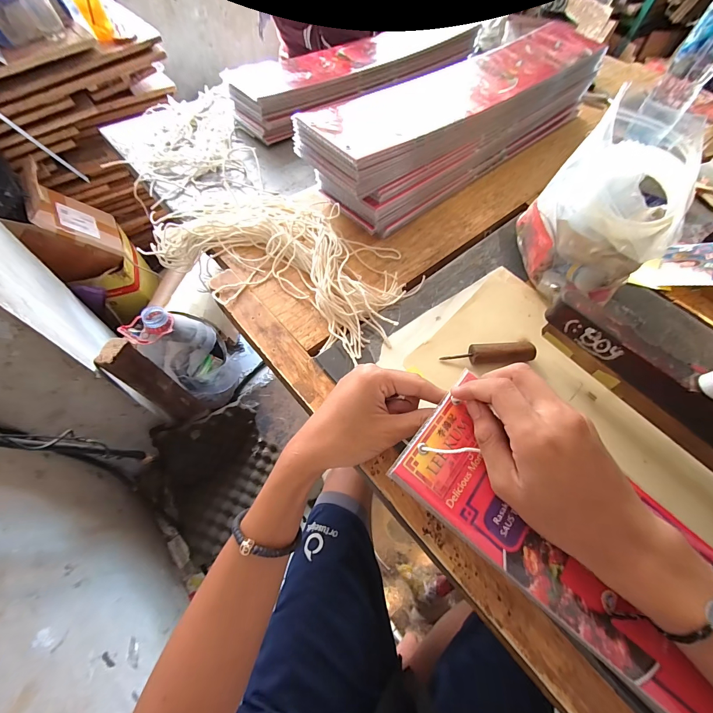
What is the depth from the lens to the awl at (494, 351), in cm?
33.8
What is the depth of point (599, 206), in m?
0.288
